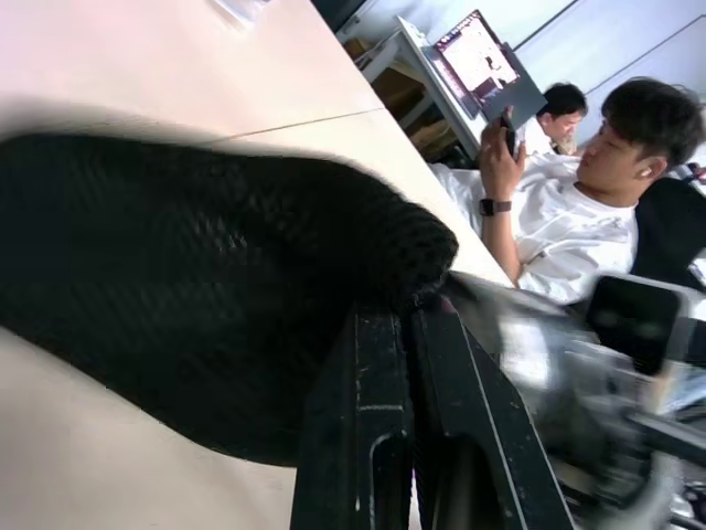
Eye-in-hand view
### Please tell me the depth of the pouch fabric at pixel x=200, y=297 as seen from the camera. [m] A rough figure will do. Answer in JSON.
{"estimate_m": 0.11}

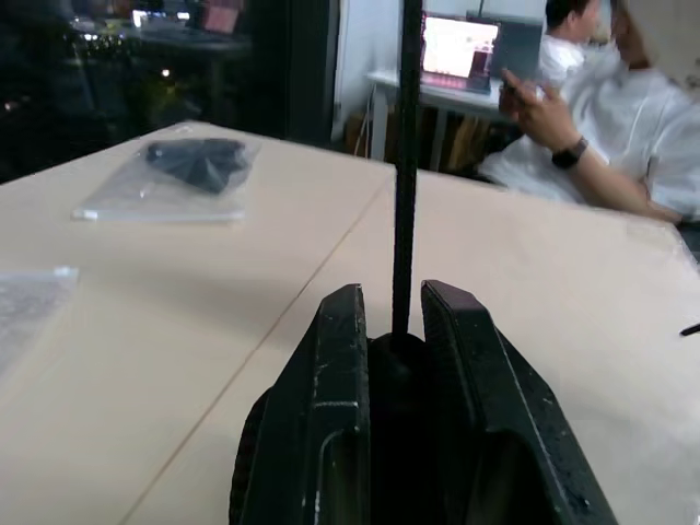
### Please tell me the depth of the spot at pixel x=312, y=286 as seen from the camera. [m] A rough figure will do. Answer in JSON.
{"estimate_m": 0.40}

